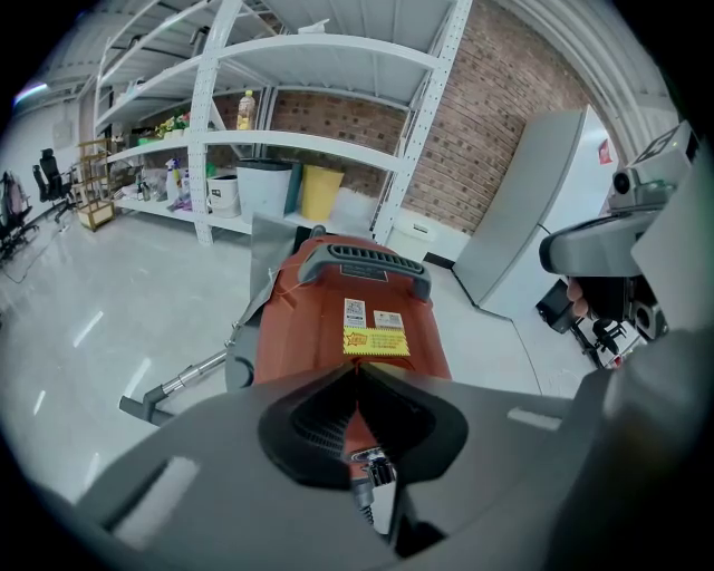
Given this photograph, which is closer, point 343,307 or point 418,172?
point 343,307

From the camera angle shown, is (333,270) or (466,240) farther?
(466,240)

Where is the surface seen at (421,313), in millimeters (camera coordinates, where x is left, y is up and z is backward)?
(-72, -36, -175)

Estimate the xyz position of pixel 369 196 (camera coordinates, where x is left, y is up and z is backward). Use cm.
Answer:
(-10.9, 63.5, -117.8)

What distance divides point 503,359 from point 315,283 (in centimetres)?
108.0

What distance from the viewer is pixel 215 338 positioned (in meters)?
0.462

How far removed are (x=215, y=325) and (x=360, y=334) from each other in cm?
63.1

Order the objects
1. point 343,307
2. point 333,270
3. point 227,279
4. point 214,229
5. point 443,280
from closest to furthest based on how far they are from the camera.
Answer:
point 343,307, point 333,270, point 227,279, point 214,229, point 443,280

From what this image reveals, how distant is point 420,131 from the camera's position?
0.436 metres

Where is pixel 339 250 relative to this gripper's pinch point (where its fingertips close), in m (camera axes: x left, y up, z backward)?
(0.022, 0.082, -0.043)

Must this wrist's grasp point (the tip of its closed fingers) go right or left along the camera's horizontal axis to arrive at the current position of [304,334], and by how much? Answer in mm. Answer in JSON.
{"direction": "left", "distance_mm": 49}

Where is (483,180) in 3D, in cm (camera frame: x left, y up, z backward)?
(-98.4, 77.9, -98.6)

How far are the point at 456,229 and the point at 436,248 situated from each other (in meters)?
0.235

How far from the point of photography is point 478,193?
105.4 cm

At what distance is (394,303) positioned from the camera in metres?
0.174

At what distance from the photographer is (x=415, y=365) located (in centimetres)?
13.8

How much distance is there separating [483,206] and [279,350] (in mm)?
1616

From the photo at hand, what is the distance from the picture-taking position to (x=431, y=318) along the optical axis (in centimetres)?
17.8

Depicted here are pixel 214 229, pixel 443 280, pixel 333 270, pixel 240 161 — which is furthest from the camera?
pixel 443 280

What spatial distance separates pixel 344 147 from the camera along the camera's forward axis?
504 mm

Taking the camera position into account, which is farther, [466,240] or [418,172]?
[466,240]

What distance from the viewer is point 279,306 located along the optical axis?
0.146 metres

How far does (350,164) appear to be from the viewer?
1.056 m

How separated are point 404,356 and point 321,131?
139.2cm

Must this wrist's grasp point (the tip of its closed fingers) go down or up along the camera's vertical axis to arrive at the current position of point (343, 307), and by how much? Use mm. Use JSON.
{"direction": "up", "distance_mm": 29}

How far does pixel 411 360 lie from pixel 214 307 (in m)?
0.730

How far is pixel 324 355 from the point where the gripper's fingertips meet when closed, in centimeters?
3.5
